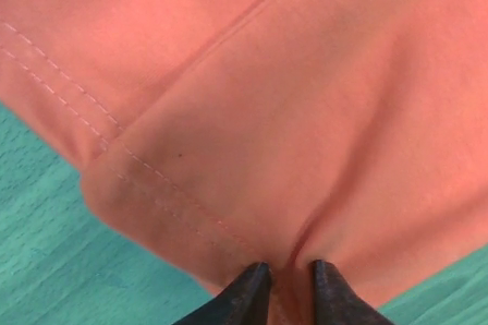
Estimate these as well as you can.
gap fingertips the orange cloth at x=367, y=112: 5.9 cm.
